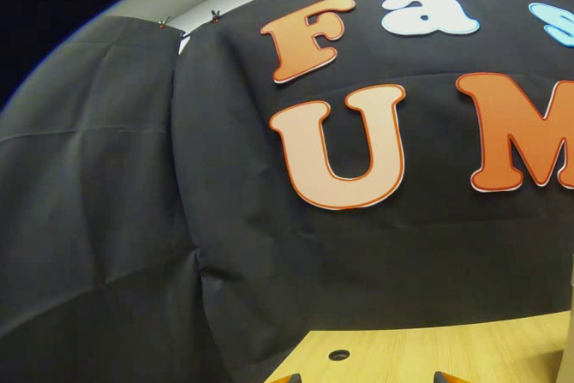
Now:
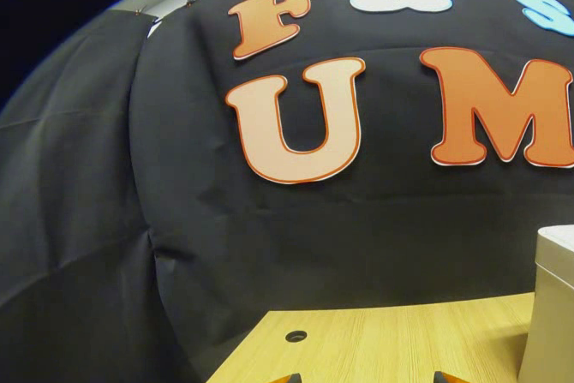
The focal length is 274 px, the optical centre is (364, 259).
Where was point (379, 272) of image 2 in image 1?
[422, 293]
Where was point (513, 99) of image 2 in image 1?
[545, 124]
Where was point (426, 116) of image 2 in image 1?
[465, 143]
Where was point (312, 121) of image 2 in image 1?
[356, 148]
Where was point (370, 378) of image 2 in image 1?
out of view
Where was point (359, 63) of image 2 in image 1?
[399, 90]
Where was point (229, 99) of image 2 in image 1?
[273, 124]
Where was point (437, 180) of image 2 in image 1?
[477, 205]
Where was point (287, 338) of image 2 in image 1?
[330, 356]
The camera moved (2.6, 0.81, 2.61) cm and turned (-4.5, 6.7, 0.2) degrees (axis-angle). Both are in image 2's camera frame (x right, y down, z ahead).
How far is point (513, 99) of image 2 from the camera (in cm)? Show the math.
Match in image 1: (545, 124)
Lens distortion: too large to triangulate
Estimated depth ≈ 40.6 cm
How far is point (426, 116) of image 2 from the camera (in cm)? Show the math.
Match in image 1: (465, 143)
Lens distortion: too large to triangulate
Estimated depth ≈ 44.8 cm
